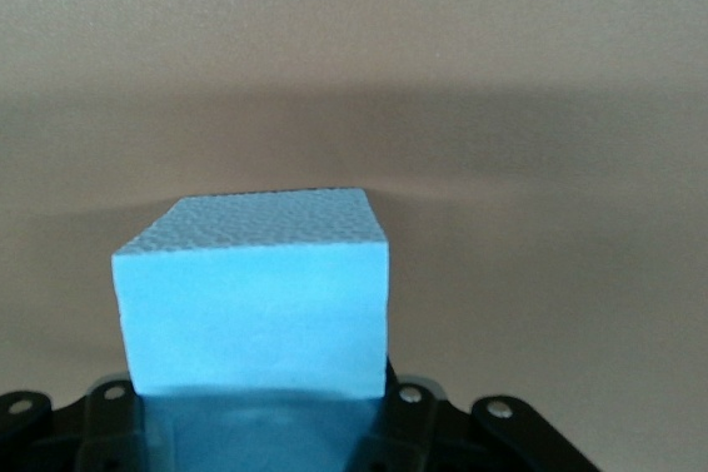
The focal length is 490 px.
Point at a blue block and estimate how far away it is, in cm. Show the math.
Location: (255, 291)
Edges: (116, 294), (387, 294)
Apparent size = 387 - 116 = 271 px
Real size ~ 5.7 cm
Depth = focal length * real size / apparent size = 490 * 5.7 / 271 = 10.3 cm
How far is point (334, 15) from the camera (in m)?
0.14
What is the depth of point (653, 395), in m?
0.18
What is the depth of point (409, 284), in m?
0.17
